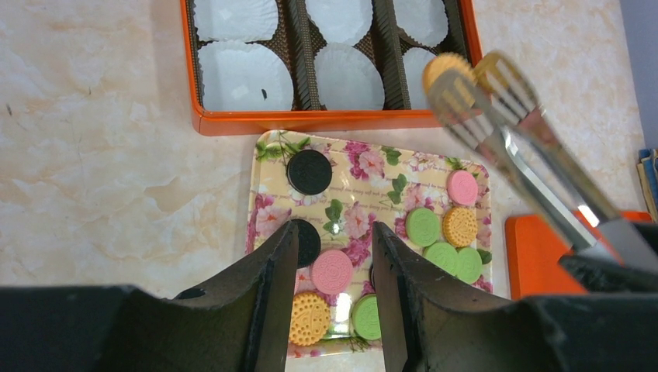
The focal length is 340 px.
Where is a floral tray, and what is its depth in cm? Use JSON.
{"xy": [389, 180], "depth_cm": 38.5}
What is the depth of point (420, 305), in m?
0.066
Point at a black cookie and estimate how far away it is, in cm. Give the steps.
Position in the image: (309, 166)
Edge pixels: (309, 149), (309, 194)
Apparent size = 194 − 149 = 45 px
True size ≈ 4.6 cm
Depth = focal length × true size / apparent size = 340 × 4.6 / 45 = 34.8 cm
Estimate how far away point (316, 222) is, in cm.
34.3
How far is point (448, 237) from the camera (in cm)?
39.6
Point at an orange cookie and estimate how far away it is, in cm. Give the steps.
Position in the image: (311, 317)
Edge pixels: (307, 345), (313, 292)
Apparent size = √((313 − 307)² + (345 − 292)²) = 53 px
True size ≈ 4.9 cm
Depth = focal length × true size / apparent size = 340 × 4.9 / 53 = 31.4 cm
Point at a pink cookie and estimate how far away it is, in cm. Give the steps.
Position in the image: (332, 270)
Edge pixels: (316, 287), (348, 256)
Apparent size = √((348 − 316)² + (287 − 256)²) = 45 px
True size ≈ 4.4 cm
Depth = focal length × true size / apparent size = 340 × 4.4 / 45 = 33.2 cm
